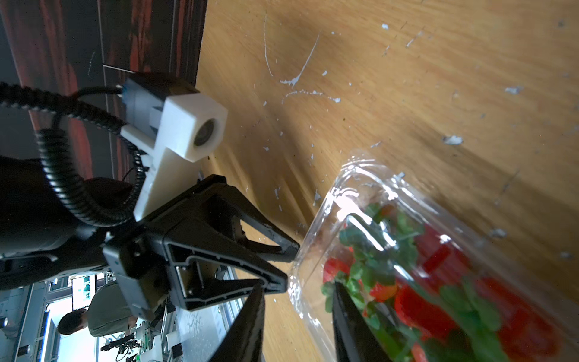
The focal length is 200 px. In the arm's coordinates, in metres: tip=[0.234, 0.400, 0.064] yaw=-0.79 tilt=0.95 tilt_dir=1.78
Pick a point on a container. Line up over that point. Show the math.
Container: at (447, 302)
Spot straight below the gripper: (346, 269)
Gap right in the picture ≈ 0.049 m
Gap up in the picture ≈ 0.002 m
Picture right, in the arm's axes = (cos(yaw), sin(yaw)) = (cos(-0.79), sin(-0.79)) = (0.704, -0.710)
Picture up, in the arm's axes = (-sin(yaw), cos(yaw)) = (0.710, 0.704)
Move = gap right × picture right + gap up × picture up = 0.049 × (0.704, -0.710) + 0.002 × (0.710, 0.704) = (0.036, -0.033) m
New position = tip + move = (0.234, 0.400) + (0.036, -0.033) = (0.270, 0.367) m
Distance to move = √(0.036² + (-0.033)²) = 0.049 m
Lined up before moving (within 0.02 m)? 0.049 ≥ 0.02, so no
